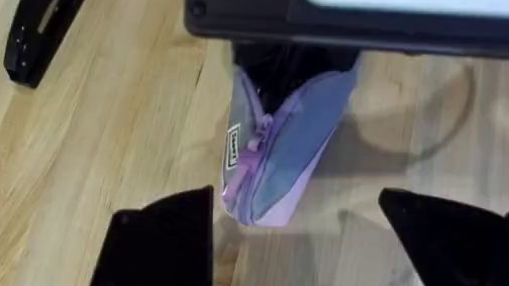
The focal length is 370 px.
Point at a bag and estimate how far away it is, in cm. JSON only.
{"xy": [276, 139], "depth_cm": 29.6}
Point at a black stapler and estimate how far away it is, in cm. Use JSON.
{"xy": [52, 0], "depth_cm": 44.2}
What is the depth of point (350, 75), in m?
0.310
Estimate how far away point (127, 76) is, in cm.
43.4
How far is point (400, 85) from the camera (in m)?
0.373
